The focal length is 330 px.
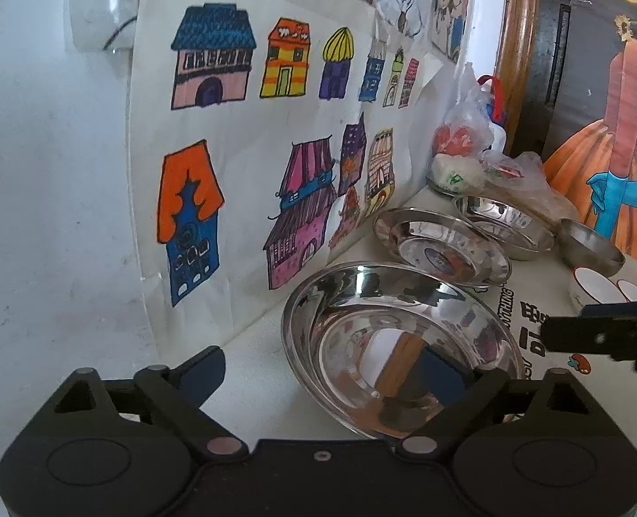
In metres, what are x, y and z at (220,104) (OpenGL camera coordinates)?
(-0.046, 0.073, -0.140)

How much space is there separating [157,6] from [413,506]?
0.162 m

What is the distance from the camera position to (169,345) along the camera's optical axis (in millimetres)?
171

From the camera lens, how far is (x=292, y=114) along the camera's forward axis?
189mm

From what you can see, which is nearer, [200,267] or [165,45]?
[165,45]

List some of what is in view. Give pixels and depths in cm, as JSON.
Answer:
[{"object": "white red-rimmed bowl", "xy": [600, 289], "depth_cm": 30.3}, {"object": "small steel bowl", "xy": [591, 245], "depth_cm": 39.6}]

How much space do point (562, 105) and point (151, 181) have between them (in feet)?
3.273

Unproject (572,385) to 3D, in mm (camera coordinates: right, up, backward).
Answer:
(72, -35, -69)

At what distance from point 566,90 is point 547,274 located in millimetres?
673

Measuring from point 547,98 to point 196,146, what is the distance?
0.958 m

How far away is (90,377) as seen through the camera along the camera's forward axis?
76 mm

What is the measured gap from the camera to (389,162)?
370mm

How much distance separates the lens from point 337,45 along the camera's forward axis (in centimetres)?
19.3

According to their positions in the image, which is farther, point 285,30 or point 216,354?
point 285,30

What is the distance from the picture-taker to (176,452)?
0.053 metres

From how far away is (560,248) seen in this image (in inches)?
15.79

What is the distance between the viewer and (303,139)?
0.686 feet

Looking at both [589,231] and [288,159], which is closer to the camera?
[288,159]
